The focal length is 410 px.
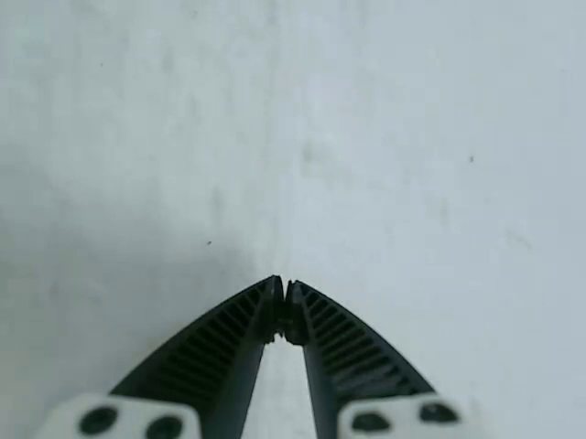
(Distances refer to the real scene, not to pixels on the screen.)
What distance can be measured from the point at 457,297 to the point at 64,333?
145mm

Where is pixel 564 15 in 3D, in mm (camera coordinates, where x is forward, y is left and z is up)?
(205, -131, 102)

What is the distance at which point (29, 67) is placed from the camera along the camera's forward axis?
0.12 metres

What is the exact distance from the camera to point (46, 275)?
0.12m

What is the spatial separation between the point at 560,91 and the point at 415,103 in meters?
0.09

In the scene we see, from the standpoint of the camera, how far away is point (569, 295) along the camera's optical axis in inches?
7.87

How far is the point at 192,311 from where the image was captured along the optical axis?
0.14 metres

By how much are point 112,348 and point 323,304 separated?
0.07m

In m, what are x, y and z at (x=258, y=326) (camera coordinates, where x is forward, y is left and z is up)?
(0.107, 0.011, -0.028)

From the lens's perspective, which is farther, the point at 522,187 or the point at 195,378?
the point at 522,187

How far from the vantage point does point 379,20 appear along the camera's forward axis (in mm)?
165

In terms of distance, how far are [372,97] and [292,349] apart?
10.1 centimetres

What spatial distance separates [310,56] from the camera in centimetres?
15.4

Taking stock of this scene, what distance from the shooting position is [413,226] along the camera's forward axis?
0.552 ft

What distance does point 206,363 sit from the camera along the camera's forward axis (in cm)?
9.1

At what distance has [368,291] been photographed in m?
0.16

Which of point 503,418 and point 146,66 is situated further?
point 503,418

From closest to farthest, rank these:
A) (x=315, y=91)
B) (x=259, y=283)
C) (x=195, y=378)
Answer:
(x=195, y=378) → (x=259, y=283) → (x=315, y=91)

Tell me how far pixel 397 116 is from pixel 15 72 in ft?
0.43

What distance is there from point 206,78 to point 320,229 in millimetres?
66

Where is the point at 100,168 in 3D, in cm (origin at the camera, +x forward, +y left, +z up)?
(12.7, 6.2, 1.6)

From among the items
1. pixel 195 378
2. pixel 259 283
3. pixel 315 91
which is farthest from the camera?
pixel 315 91

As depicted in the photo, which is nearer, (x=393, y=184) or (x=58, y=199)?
(x=58, y=199)
